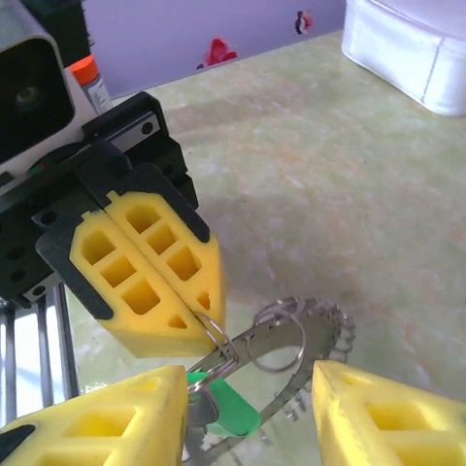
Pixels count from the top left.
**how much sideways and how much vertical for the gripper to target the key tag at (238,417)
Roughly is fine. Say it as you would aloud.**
Left three millimetres, down thirty-six millimetres.

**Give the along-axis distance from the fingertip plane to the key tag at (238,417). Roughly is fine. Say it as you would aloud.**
Nineteen millimetres.

